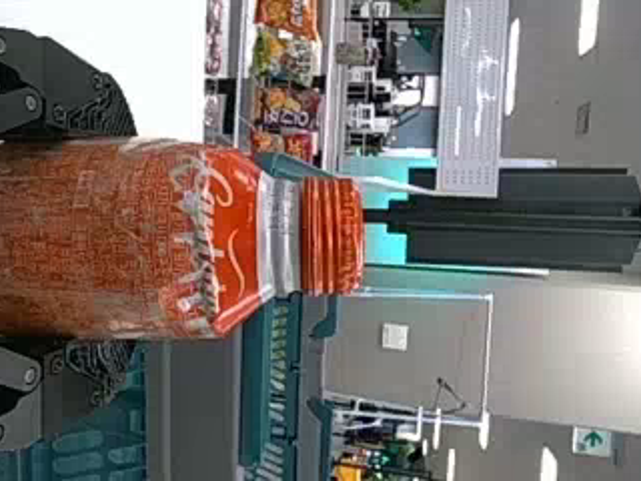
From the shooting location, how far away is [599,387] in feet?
6.98

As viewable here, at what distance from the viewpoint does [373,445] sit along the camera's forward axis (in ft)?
16.95

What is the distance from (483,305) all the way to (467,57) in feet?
4.07

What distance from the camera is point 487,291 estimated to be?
7.181 ft

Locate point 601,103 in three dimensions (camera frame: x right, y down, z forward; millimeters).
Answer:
(2228, -1091, 3547)

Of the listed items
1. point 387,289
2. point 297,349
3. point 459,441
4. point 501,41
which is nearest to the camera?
point 297,349

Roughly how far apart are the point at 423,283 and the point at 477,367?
49.3 cm

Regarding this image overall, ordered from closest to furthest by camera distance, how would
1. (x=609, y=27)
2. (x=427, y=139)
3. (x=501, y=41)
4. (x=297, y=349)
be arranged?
(x=297, y=349) → (x=501, y=41) → (x=609, y=27) → (x=427, y=139)

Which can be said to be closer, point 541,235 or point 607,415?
point 541,235

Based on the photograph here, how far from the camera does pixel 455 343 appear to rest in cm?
222.7

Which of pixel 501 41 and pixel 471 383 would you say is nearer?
pixel 501 41

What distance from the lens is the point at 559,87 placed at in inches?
170.67

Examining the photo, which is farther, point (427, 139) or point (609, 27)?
point (427, 139)

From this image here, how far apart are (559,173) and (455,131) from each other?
39.8cm

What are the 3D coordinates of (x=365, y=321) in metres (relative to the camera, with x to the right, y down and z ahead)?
(0.232, 0.425, 2.295)

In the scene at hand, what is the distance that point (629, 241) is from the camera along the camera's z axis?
4.676 ft

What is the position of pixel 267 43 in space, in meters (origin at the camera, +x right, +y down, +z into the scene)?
(-0.180, -0.667, 1.450)

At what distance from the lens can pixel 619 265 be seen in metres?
1.48

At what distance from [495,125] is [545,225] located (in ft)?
1.17

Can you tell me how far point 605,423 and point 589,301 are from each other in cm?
59.1

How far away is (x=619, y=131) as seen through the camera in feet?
10.70

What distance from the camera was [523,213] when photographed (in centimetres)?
141.4

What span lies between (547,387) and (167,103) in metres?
2.25
